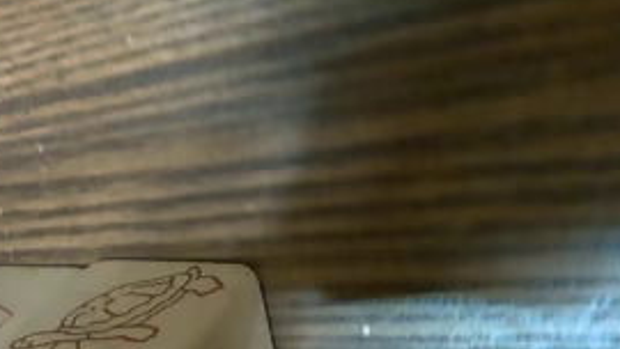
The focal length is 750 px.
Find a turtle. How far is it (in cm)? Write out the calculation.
Pixel: (109, 318)
Opposite edges: (9, 344), (218, 291)
Apparent span = sqrt((218 - 9)**2 + (344 - 291)**2) = 216 px
True span ~ 3.0 cm
Distance = focal length * true span / apparent span = 750 * 3.0 / 216 = 10.4 cm
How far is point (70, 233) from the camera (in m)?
0.125
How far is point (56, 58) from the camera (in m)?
0.113
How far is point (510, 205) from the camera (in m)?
0.093
